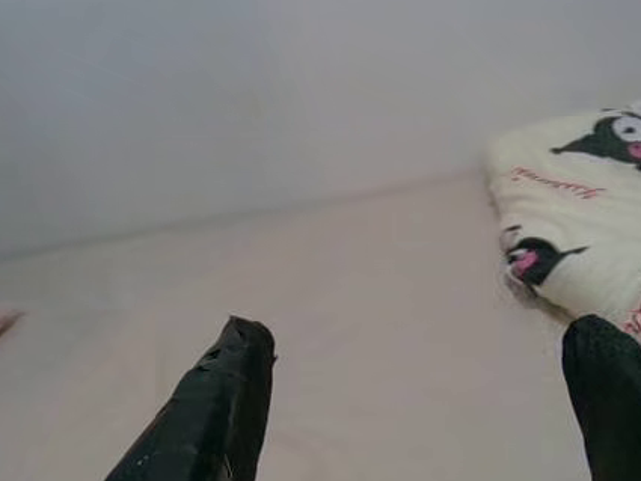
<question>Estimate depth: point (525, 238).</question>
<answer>Approximately 85.9 cm.</answer>
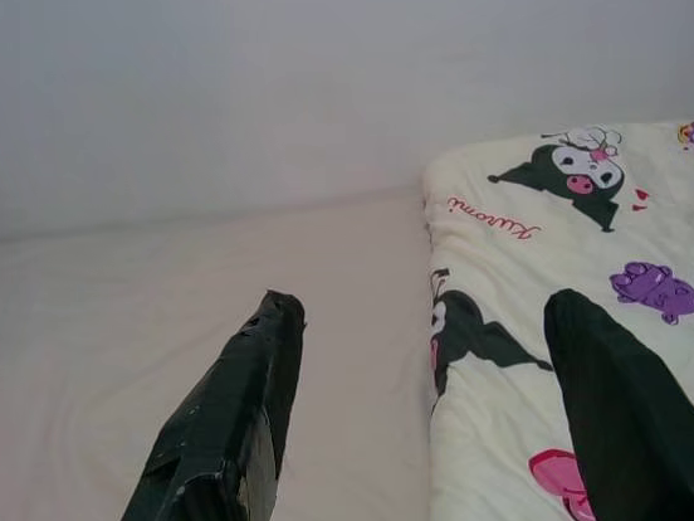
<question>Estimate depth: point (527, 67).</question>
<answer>Approximately 91.3 cm.</answer>
